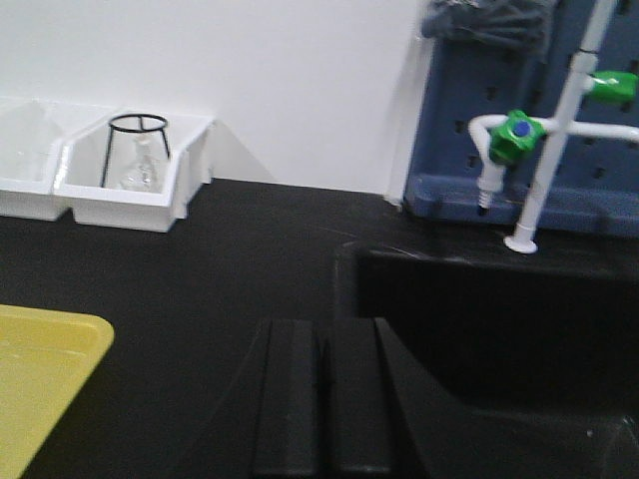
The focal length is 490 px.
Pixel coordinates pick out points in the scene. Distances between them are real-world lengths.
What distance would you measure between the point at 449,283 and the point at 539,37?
1.149 feet

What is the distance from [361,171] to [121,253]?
418mm

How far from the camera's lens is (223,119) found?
832mm

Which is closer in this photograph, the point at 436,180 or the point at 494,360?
the point at 494,360

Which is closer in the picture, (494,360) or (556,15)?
(556,15)

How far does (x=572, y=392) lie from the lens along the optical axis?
772mm

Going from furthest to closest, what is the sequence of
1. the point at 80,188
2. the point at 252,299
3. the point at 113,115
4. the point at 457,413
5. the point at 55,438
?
the point at 113,115
the point at 80,188
the point at 252,299
the point at 55,438
the point at 457,413

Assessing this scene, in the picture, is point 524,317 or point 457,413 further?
point 524,317

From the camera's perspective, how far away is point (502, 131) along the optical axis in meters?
0.469

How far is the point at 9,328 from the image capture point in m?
0.471

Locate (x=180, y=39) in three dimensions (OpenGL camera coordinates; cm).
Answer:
(-21.9, 28.8, -77.5)

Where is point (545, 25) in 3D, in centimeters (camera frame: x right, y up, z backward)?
(29.4, 25.8, -64.8)

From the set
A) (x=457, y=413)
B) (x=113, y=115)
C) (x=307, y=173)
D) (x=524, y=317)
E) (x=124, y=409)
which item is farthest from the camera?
(x=307, y=173)

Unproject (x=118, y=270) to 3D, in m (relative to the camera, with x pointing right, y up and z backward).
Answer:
(-0.245, -0.058, -0.603)

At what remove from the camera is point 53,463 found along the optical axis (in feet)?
1.209

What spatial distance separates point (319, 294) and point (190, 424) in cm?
22.5

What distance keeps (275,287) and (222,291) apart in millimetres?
63

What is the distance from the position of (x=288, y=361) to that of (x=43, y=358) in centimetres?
45.4

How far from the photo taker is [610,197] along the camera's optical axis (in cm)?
80.3

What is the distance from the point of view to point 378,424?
0.087 metres

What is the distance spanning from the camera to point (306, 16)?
0.748 meters

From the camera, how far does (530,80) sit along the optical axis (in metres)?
0.742

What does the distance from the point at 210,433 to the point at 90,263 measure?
0.594 metres
